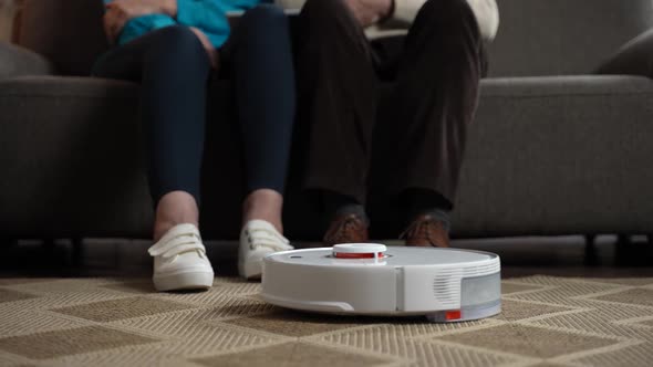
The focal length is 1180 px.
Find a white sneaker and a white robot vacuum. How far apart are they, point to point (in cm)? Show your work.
White sneaker: pixel (180, 261), depth ≈ 208.3 cm
White robot vacuum: pixel (385, 281), depth ≈ 177.2 cm
Difference across the image ≈ 34.6 cm
Depth difference = 208.3 − 177.2 = 31.1 cm
Total distance = √(difference across the image² + depth difference²) = √(34.6² + 31.1²) = 46.5 cm
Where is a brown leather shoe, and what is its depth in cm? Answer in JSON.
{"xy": [426, 232], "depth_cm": 228.8}
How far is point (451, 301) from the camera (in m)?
1.784
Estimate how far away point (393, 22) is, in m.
2.604
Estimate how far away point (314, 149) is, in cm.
231.1
